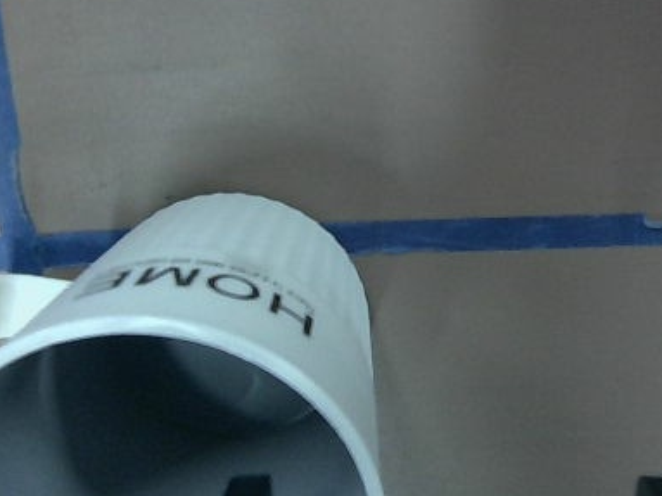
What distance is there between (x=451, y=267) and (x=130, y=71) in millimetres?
103

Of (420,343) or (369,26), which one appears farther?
(420,343)

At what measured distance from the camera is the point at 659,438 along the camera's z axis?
0.800 feet

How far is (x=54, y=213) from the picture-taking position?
229 mm

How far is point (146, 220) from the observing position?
223 millimetres

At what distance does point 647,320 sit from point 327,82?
117 mm

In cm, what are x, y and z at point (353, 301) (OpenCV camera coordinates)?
(0.6, 1.3, 20.2)

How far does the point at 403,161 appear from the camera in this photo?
0.725 feet

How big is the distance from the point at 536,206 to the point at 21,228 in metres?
0.145

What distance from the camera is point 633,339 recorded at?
9.21 inches

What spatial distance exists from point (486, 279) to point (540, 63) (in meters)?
0.063

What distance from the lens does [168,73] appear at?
21.6cm

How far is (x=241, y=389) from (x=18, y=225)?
78 mm

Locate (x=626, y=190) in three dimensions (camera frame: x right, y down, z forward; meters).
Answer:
(0.083, -0.016, 0.221)

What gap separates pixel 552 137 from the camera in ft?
0.712

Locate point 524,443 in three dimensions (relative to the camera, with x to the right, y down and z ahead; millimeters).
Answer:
(60, 60, 246)

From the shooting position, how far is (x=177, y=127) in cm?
22.1

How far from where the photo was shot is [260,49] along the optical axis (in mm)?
213

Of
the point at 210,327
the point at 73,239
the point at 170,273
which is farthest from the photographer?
the point at 73,239

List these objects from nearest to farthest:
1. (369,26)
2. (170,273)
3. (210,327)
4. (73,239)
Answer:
(210,327) → (170,273) → (369,26) → (73,239)

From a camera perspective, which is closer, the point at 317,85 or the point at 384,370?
the point at 317,85

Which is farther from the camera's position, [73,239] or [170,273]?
[73,239]

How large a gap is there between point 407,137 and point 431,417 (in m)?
0.087
